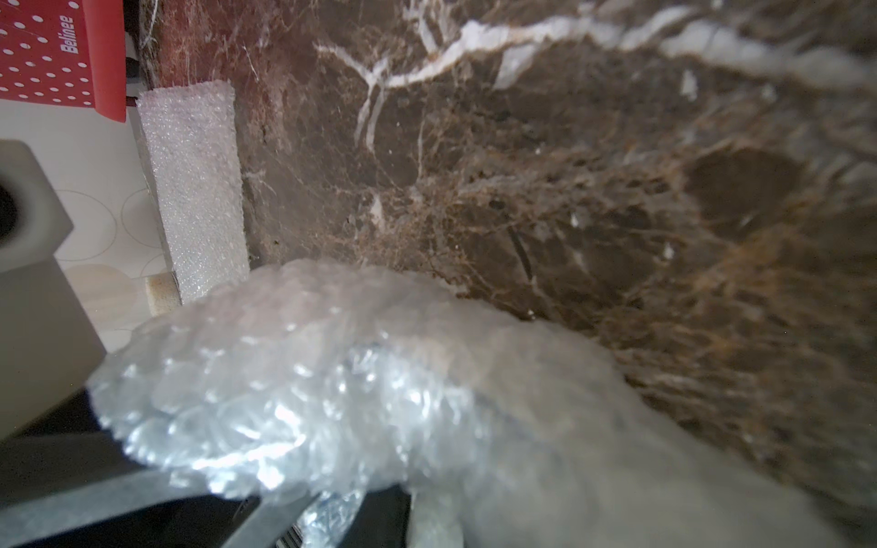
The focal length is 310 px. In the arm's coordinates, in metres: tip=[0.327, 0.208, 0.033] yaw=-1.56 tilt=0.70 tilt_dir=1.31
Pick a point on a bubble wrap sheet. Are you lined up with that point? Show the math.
Bubble wrap sheet: pixel (187, 117)
Going straight down, the gripper lands at: (485, 400)
Error right in the image ≈ -0.290 m
Error up in the image ≈ 0.117 m
Image right, in the arm's axes = (cos(yaw), sin(yaw)) = (cos(-1.56), sin(-1.56)) = (0.011, -1.000)
Image up, in the arm's axes = (-sin(yaw), cos(yaw)) = (1.000, 0.011)
Move = error right · image right + error up · image up = -0.290 · (0.011, -1.000) + 0.117 · (1.000, 0.011) = (0.114, 0.291) m
Goal = tip + move = (0.327, 0.208) + (0.114, 0.291) = (0.441, 0.499) m
Distance to move = √(0.114² + 0.291²) = 0.313 m
Lined up (within 0.02 m)? 0.313 ≥ 0.02, so no
